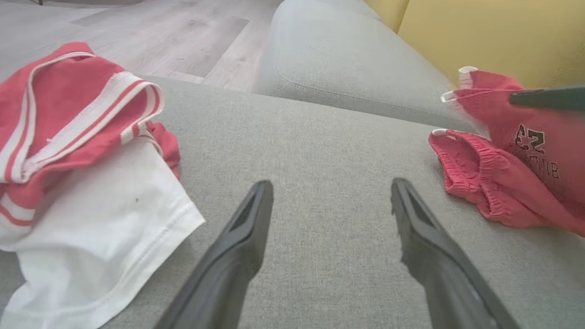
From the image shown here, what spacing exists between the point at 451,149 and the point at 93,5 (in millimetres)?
2220

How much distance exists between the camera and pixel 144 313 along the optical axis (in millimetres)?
181

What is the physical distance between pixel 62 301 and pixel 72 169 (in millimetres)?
72

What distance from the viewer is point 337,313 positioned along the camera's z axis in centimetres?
19.5

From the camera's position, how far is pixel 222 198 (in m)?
0.26

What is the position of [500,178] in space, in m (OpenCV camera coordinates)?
(0.208, 0.014, 0.275)

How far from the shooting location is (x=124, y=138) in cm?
19.8

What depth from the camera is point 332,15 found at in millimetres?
1174

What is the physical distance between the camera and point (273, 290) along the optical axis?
7.91 inches

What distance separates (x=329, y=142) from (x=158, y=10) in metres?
2.13

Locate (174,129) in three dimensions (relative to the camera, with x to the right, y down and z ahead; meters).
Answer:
(-0.121, -0.037, 0.327)

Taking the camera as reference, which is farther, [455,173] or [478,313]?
[455,173]

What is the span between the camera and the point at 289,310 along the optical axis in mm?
193

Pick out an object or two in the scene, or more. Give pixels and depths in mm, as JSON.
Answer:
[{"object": "shorts", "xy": [526, 186], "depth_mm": 265}]

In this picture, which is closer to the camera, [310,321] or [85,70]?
[310,321]

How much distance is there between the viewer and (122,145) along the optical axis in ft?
0.68

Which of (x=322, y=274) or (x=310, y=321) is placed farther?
(x=322, y=274)

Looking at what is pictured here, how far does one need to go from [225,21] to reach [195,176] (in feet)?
7.13
